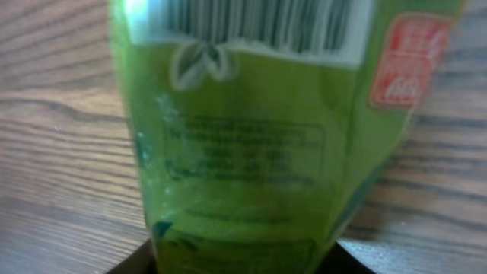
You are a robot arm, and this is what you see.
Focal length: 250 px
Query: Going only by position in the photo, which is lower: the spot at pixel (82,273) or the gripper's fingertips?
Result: The spot at pixel (82,273) is lower in the photo.
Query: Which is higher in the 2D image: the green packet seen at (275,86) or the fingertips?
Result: The green packet seen at (275,86) is higher in the 2D image.
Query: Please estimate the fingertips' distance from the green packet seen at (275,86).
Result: About 5.9 cm straight-line.
